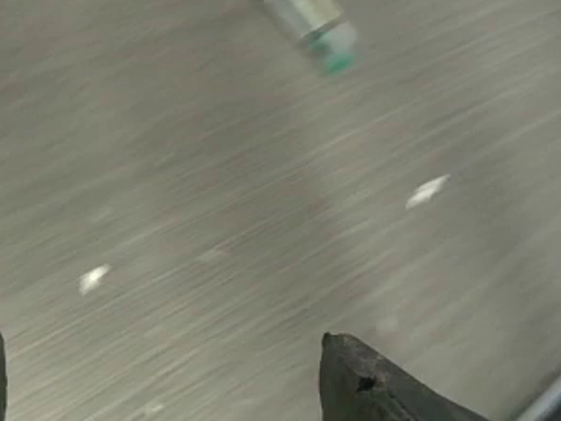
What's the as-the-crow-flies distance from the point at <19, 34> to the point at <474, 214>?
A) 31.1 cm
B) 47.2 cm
A) 31.1 cm
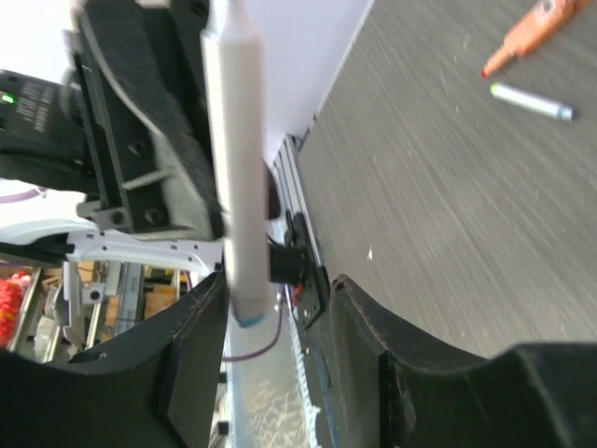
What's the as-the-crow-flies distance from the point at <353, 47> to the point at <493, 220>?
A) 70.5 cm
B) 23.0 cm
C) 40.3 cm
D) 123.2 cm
C) 40.3 cm
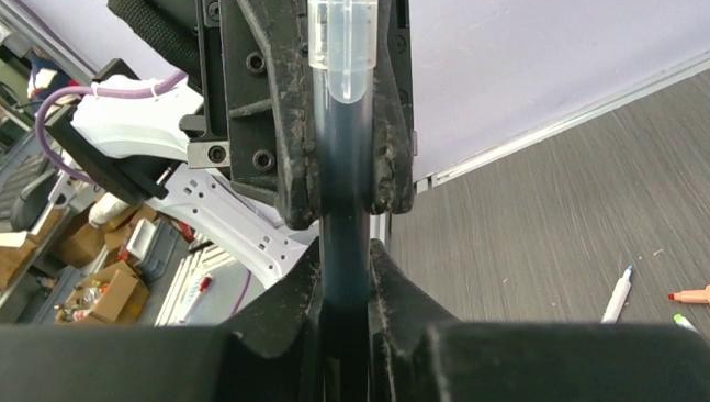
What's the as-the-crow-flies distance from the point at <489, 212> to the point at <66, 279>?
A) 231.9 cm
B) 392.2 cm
B) 392.2 cm
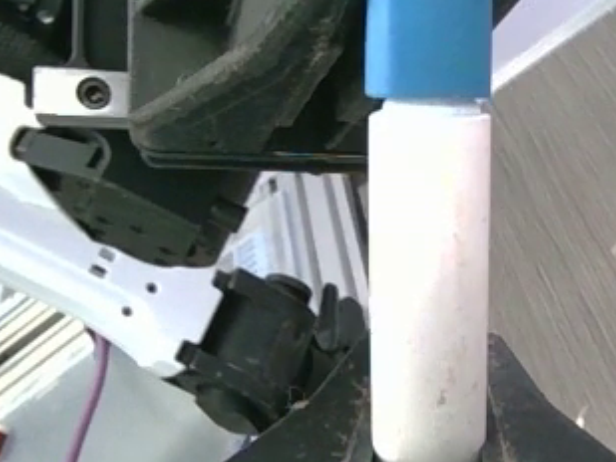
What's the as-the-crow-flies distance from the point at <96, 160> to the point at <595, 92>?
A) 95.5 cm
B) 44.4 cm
B) 44.4 cm
